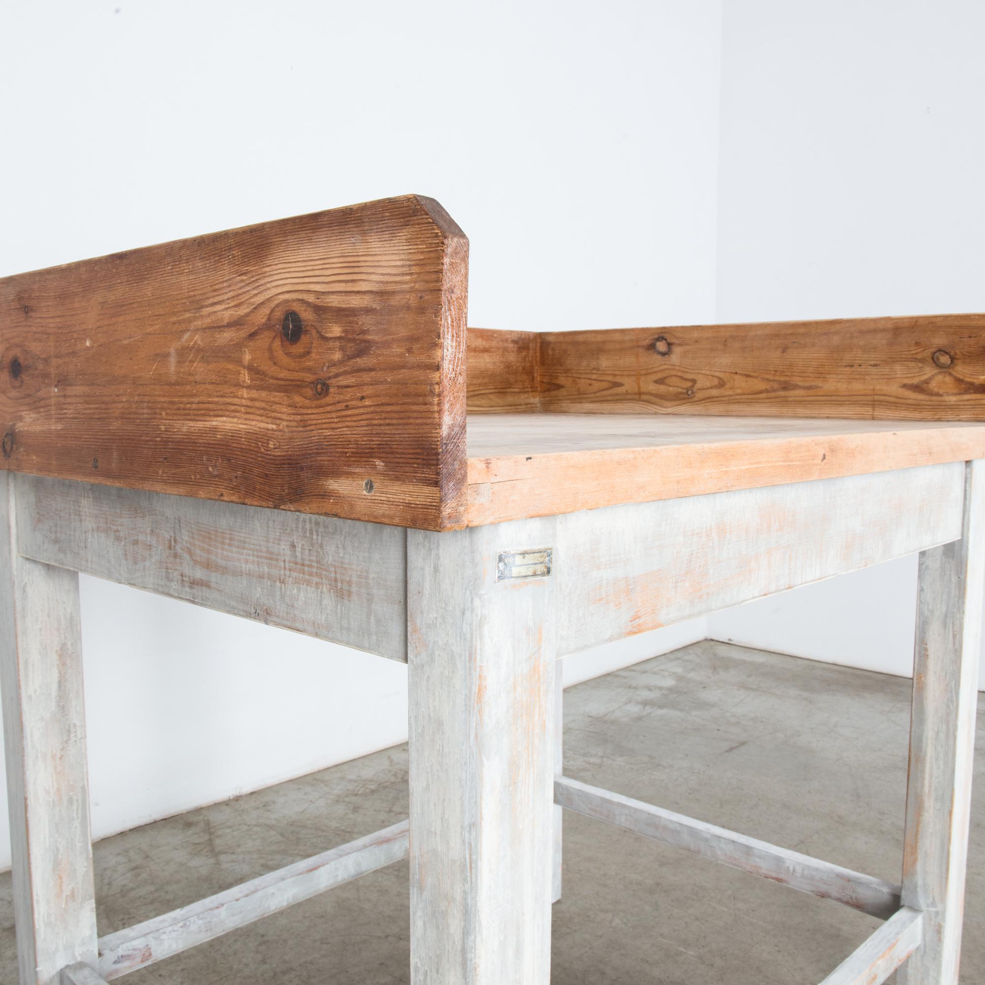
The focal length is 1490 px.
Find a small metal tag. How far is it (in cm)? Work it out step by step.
Position in the image: (523, 564)
Edges: (495, 568), (549, 559)
Size in the image = √((549 - 495)² + (568 - 559)²) = 55 px
True size ≈ 4.5 cm
Depth = focal length × true size / size in the image = 1490 × 4.5 / 55 = 121.9 cm
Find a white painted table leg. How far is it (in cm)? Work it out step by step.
Position in the image: (558, 772)
Edges: (554, 902), (558, 660)
Size in the image = √((558 - 554)² + (902 - 660)²) = 242 px
True size ≈ 42.4 cm
Depth = focal length × true size / size in the image = 1490 × 42.4 / 242 = 261.1 cm
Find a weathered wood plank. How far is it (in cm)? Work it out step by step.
Position in the image: (738, 547)
Edges: (558, 589), (960, 494)
Size in the image = √((960 - 558)² + (589 - 494)²) = 413 px
True size ≈ 39.6 cm
Depth = focal length × true size / size in the image = 1490 × 39.6 / 413 = 142.9 cm
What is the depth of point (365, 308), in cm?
116.5
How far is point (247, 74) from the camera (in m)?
3.05
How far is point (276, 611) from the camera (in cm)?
136.6
